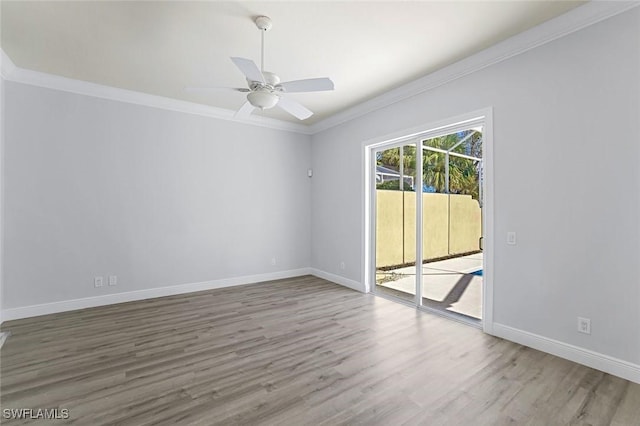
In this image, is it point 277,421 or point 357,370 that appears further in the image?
point 357,370

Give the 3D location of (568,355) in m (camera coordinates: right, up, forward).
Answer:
(2.15, -1.23, 2.51)

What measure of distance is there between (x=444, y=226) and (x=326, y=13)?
275cm

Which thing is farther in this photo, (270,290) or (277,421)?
(270,290)

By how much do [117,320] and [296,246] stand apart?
3.03 metres

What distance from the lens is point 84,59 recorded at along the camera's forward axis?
320cm

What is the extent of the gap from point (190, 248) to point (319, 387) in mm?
3271

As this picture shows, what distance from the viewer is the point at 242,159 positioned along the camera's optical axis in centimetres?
507

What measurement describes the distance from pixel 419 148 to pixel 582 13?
6.27ft

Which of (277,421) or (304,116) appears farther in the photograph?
(304,116)

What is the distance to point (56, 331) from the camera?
3109 mm

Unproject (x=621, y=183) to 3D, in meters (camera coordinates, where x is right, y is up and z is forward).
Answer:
(2.34, 0.23, 2.25)

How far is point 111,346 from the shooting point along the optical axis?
110 inches

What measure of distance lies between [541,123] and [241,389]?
3.43m

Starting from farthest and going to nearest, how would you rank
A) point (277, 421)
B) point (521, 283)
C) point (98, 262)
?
point (98, 262) > point (521, 283) > point (277, 421)

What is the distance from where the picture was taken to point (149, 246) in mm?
4266

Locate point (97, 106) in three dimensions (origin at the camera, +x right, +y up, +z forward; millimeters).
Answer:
(-2985, 1429, 3891)

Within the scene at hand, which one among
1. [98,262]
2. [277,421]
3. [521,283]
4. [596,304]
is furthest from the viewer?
[98,262]

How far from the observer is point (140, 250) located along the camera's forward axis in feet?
13.8

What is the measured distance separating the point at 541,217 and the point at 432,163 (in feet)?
4.78

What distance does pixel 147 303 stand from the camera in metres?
4.04

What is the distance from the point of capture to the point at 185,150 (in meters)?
4.54

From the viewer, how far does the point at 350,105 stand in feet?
15.2
